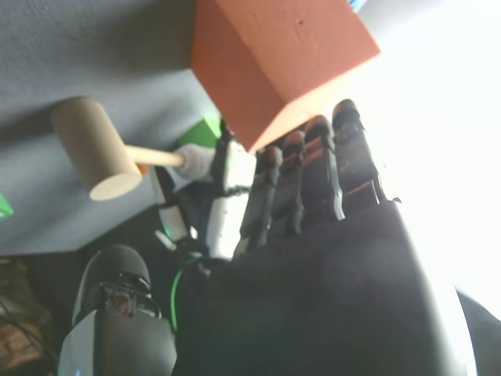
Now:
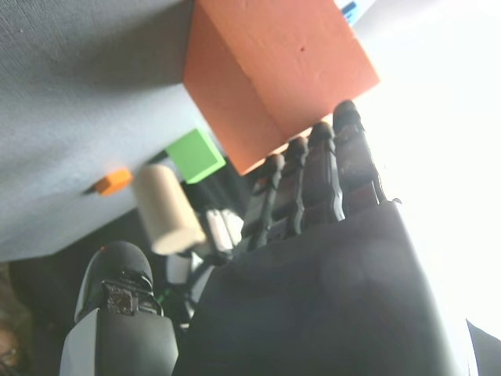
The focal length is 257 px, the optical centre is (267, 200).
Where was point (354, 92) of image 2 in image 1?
[352, 63]
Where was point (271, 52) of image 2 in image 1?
[271, 25]
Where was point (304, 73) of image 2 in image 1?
[304, 43]
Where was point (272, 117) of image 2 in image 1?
[273, 84]
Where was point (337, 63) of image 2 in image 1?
[336, 34]
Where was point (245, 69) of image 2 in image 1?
[246, 41]
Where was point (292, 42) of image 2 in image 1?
[291, 16]
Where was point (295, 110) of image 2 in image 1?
[295, 78]
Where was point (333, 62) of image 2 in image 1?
[332, 33]
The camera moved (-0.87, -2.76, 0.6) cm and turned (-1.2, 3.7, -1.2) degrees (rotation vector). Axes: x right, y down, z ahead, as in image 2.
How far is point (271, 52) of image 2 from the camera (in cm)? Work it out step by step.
Same point in image 1: (271, 25)
Lens distortion: small
Without the rotation = (271, 25) rotated by (1.2, -3.7, 1.2) degrees = (258, 17)
Disparity in y = 17 − 52 = -35 px
Pixels from centre = 17 − 200 = -183 px
Depth = (focal length × move down − pixels from centre × move ahead) ÷ disparity = (257 × (-2.76) − (-183) × 0.6) ÷ (-35) = (-709.32 − (-109.8)) ÷ (-35) = -599.52 ÷ (-35) = 17.1 cm
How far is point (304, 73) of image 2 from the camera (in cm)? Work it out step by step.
Same point in image 1: (304, 43)
Lens distortion: small
Without the rotation = (304, 43) rotated by (1.2, -3.7, 1.2) degrees = (291, 37)
Disparity in y = 37 − 73 = -36 px
Pixels from centre = 37 − 200 = -163 px
Depth = (focal length × move down − pixels from centre × move ahead) ÷ disparity = (257 × (-2.76) − (-163) × 0.6) ÷ (-36) = (-709.32 − (-97.8)) ÷ (-36) = -611.52 ÷ (-36) = 17.0 cm
